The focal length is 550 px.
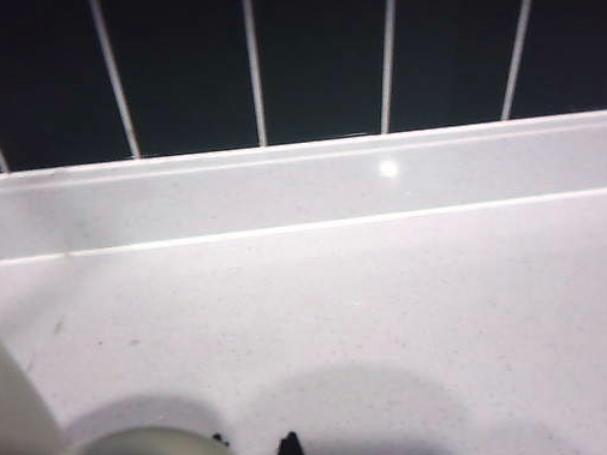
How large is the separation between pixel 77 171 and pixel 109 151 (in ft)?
0.08

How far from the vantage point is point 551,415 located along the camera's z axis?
0.24 metres

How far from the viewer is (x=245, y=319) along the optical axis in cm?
30.2

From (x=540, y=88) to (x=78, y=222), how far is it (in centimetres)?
30.3

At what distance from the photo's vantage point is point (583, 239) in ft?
1.12

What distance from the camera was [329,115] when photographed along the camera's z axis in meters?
0.34

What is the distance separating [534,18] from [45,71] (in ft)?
0.91

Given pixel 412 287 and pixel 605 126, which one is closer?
pixel 412 287

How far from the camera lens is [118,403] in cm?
26.2

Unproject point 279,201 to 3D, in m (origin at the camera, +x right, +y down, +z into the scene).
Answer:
(-0.016, -0.017, 0.354)

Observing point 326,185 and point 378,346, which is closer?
point 378,346

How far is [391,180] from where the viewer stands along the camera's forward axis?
13.96 inches

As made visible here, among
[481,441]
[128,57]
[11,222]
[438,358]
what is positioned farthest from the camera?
[11,222]

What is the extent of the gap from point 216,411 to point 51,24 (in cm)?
21.6

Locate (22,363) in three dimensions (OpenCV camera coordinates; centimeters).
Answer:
(-14.7, 7.1, 28.7)

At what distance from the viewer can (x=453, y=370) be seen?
26.5cm

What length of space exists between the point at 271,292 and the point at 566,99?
0.745 ft

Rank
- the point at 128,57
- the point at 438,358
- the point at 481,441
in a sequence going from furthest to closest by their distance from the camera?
the point at 128,57
the point at 438,358
the point at 481,441

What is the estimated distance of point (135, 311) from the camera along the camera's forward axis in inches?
12.34

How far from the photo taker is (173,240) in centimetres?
36.2

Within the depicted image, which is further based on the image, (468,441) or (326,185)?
(326,185)

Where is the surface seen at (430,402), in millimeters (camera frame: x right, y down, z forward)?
(59, 82, 251)

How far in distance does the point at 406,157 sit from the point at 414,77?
48 millimetres
